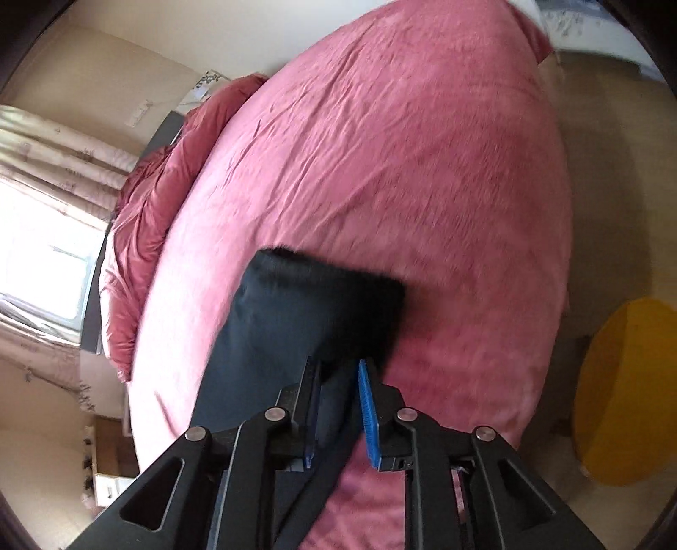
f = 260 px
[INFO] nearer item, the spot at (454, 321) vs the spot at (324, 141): spot at (454, 321)
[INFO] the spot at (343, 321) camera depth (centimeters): 12.4
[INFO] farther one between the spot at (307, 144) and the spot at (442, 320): spot at (307, 144)
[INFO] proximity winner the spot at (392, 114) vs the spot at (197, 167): spot at (392, 114)
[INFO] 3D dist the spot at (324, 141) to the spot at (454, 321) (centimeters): 21.9
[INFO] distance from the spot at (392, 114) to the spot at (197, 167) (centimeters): 100.4
